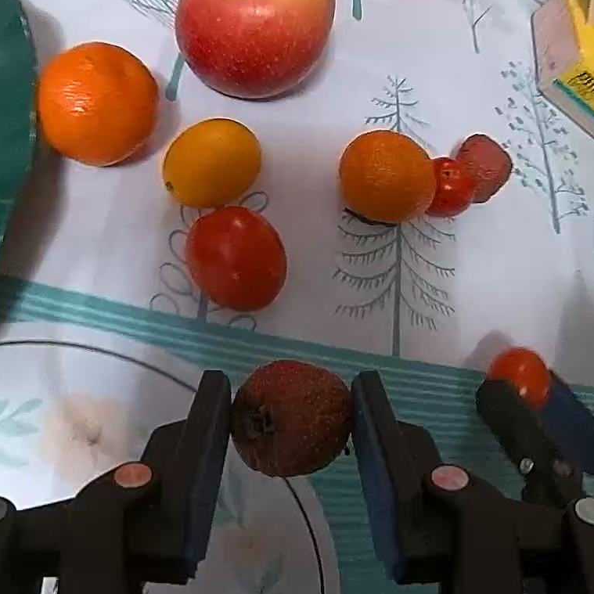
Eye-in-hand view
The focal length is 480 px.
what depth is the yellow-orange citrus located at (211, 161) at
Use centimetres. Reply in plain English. The camera sees the yellow-orange citrus located at (211, 161) at a depth of 16.0 cm.
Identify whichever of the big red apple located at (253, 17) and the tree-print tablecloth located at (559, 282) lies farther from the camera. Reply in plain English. Out of the big red apple located at (253, 17) and the tree-print tablecloth located at (559, 282), the one further from the camera is the tree-print tablecloth.
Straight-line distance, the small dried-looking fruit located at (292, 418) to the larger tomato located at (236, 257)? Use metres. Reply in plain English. The distance separating the small dried-looking fruit located at (292, 418) and the larger tomato located at (236, 257) is roughly 0.059 m.
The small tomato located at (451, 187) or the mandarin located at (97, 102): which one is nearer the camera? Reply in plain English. Between the mandarin located at (97, 102) and the small tomato located at (451, 187), the nearer to the camera turns out to be the mandarin.
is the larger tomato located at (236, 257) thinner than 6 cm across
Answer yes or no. Yes.
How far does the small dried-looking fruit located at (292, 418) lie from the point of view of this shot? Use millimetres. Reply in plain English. The small dried-looking fruit located at (292, 418) appears at a camera distance of 113 mm.
